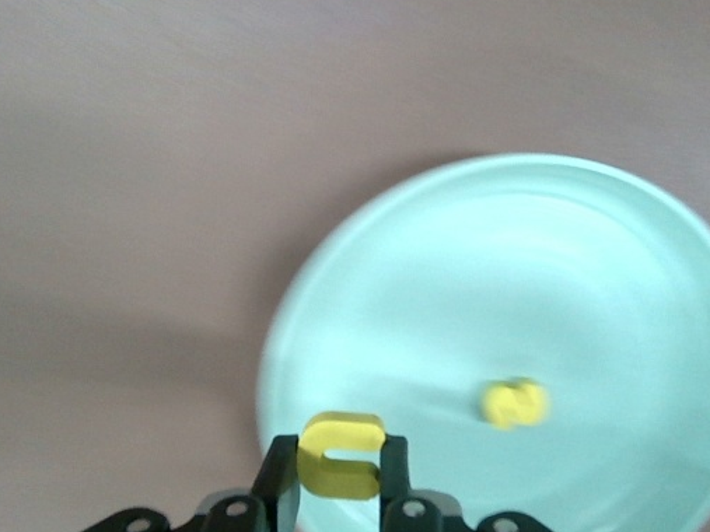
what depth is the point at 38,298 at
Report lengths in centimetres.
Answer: 22.7 centimetres
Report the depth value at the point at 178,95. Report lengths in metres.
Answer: 0.211 metres
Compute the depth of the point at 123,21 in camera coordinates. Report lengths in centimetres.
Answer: 20.6 centimetres
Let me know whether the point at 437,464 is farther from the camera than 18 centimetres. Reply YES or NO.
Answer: YES
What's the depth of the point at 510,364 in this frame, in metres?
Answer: 0.230 metres
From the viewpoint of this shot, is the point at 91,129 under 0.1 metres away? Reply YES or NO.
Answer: NO
